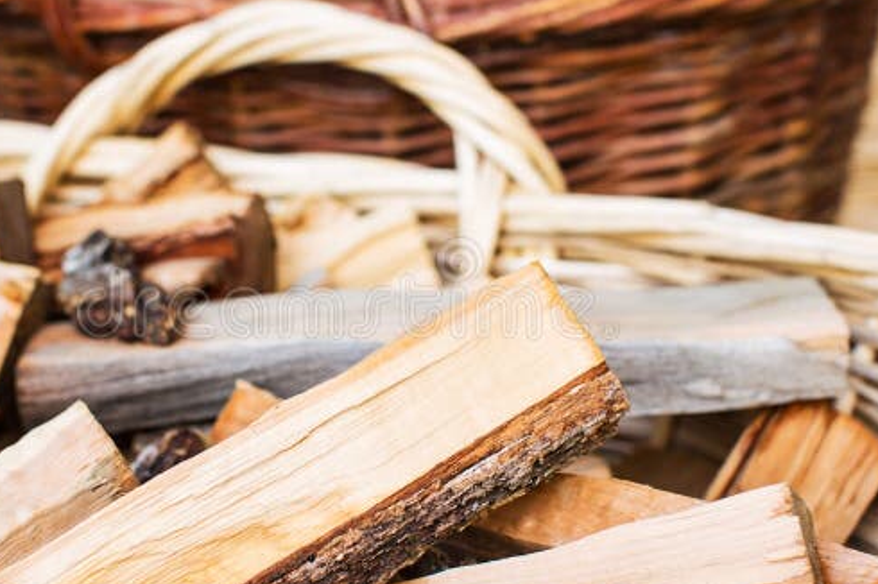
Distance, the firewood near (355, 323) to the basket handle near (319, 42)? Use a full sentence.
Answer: The distance of the firewood near (355, 323) from the basket handle near (319, 42) is about 123mm.
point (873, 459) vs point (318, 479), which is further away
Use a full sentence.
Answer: Seen from the camera, of point (873, 459) and point (318, 479) the further one is point (873, 459).
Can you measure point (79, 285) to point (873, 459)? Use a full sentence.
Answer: A straight line from point (79, 285) to point (873, 459) would be 283mm long.
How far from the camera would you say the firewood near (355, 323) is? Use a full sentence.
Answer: The camera sees the firewood near (355, 323) at a depth of 698mm.
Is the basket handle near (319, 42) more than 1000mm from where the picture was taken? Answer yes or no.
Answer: No
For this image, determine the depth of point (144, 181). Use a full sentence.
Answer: From where the picture was taken, point (144, 181) is about 757mm away.
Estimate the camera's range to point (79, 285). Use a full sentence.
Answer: Point (79, 285) lies at roughly 716mm from the camera.
